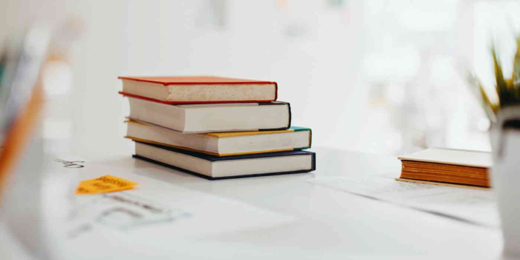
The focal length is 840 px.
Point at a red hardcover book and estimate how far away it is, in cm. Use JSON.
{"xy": [199, 90], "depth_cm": 96.4}
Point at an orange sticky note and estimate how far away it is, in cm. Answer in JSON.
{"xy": [104, 185], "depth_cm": 87.9}
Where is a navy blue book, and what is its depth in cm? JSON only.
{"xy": [227, 162], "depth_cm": 95.5}
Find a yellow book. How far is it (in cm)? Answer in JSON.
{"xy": [223, 139], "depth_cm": 94.8}
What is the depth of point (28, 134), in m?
0.668
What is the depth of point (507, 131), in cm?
68.2
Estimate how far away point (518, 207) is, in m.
0.681
